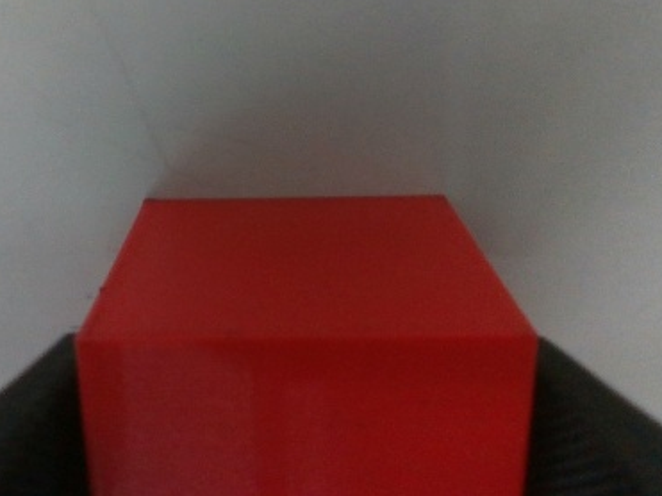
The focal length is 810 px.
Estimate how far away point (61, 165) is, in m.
0.133
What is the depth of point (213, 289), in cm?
10.1
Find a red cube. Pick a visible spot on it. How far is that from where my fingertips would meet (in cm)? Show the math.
Where the fingertips would meet: pixel (296, 404), depth ≈ 11.9 cm
Red cube: pixel (309, 339), depth ≈ 9.0 cm
Forward = object depth - fingertip depth = 9.0 - 11.9 = -2.9 cm
Right of the fingertips ≈ 0.0 cm
Down from the fingertips ≈ -1.5 cm
Distance = sqrt(forward^2 + right^2 + down^2) = sqrt((-2.9)^2 + 0.0^2 + (-1.5)^2) = 3.3 cm
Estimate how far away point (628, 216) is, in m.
0.136
